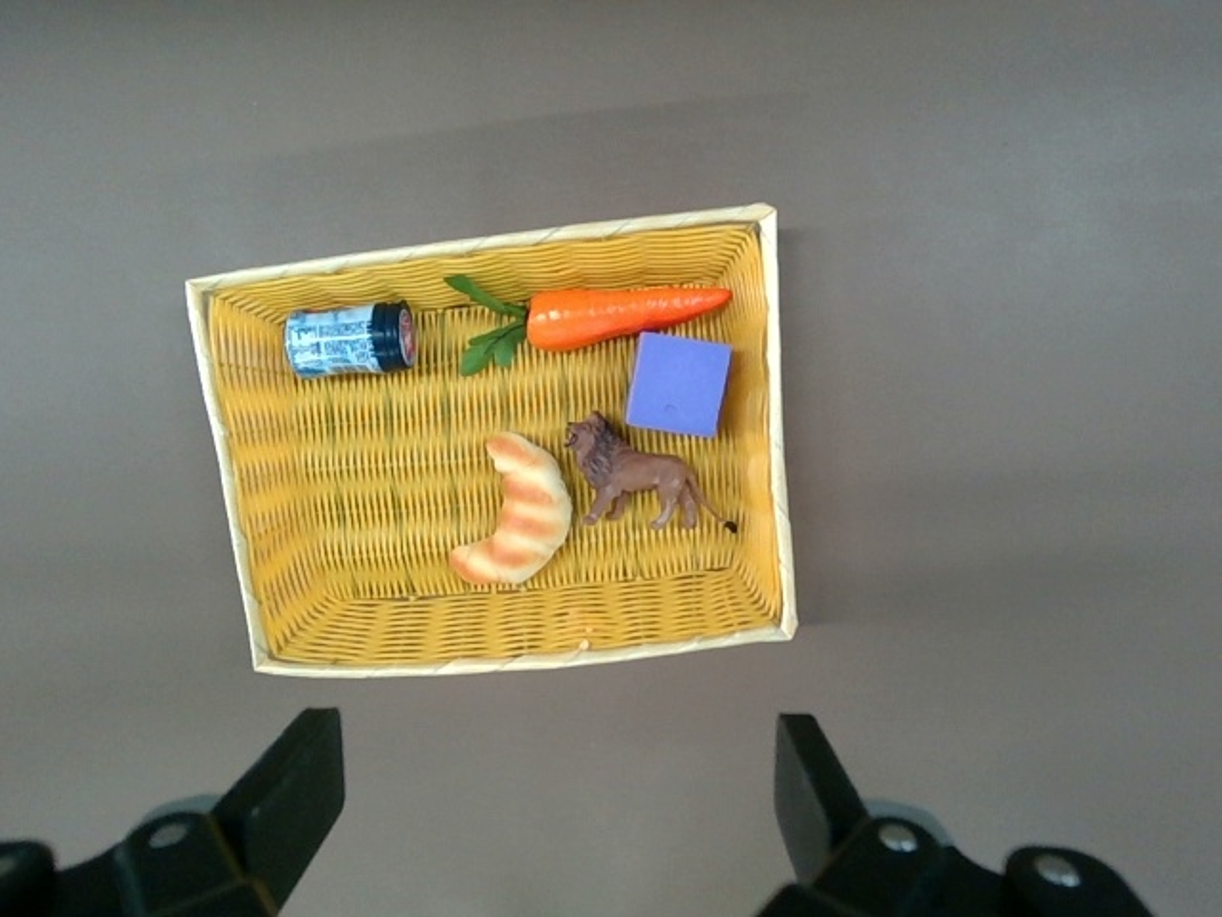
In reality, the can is 42 mm wide.
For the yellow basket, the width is 382 mm.
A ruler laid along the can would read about 86 mm.
